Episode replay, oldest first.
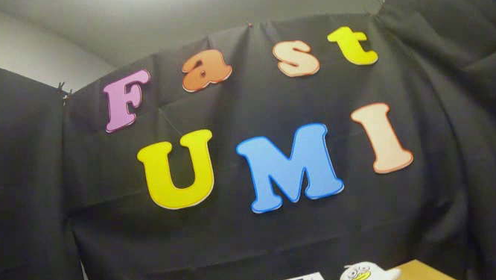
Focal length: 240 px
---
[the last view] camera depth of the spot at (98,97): 114.3 cm
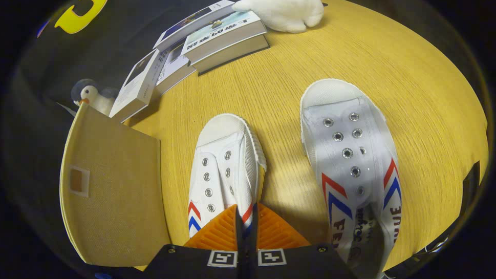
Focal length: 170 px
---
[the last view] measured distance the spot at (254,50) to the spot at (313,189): 29.4 cm
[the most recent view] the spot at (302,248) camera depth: 6.7 cm
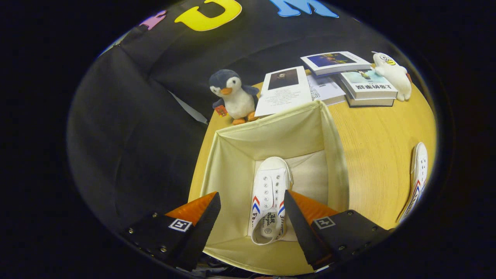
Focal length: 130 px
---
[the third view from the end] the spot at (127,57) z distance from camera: 255.9 cm
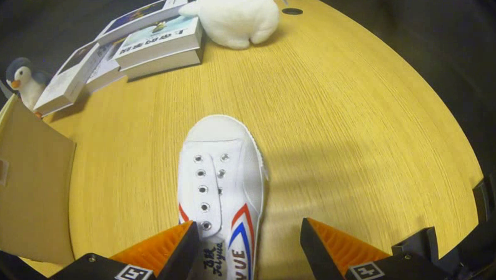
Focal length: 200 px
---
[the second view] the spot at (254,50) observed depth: 28.5 cm
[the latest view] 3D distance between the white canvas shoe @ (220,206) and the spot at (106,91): 39.9 cm
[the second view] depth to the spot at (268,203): 18.0 cm
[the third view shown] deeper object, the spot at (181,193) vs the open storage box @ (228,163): The spot at (181,193)
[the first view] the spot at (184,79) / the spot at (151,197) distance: 64.5 cm
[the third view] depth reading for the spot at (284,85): 35.7 cm
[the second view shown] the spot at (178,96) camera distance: 33.8 cm
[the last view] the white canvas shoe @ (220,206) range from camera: 16.2 cm
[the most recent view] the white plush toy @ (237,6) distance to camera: 27.8 cm
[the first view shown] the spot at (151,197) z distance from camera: 93.2 cm
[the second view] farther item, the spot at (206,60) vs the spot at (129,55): The spot at (129,55)
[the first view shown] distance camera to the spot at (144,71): 117.9 cm
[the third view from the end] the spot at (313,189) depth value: 16.6 cm
